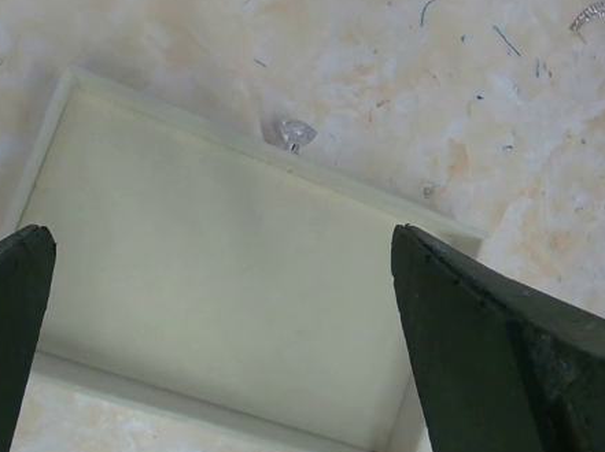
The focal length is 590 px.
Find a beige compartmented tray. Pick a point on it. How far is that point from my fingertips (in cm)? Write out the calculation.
Where the fingertips would meet: at (219, 243), depth ~ 14.9 cm
Beige compartmented tray: at (224, 317), depth ~ 29.8 cm
Ahead = object depth - fingertip depth = 29.8 - 14.9 = 14.9 cm
Right of the fingertips ~ 0.2 cm
Down from the fingertips ~ 5.7 cm
Total distance = sqrt(ahead**2 + right**2 + down**2) = sqrt(14.9**2 + 0.2**2 + 5.7**2) = 16.0 cm
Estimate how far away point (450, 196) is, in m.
0.33
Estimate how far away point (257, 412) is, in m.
0.30
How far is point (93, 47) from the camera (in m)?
0.29
